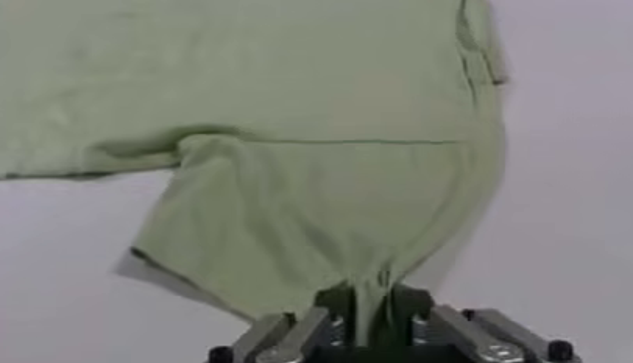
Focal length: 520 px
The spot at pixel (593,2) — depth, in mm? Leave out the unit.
502
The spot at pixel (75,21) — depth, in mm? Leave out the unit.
470
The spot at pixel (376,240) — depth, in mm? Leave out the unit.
252
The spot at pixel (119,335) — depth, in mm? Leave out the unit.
218
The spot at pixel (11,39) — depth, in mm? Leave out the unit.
439
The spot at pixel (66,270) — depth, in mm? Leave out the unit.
247
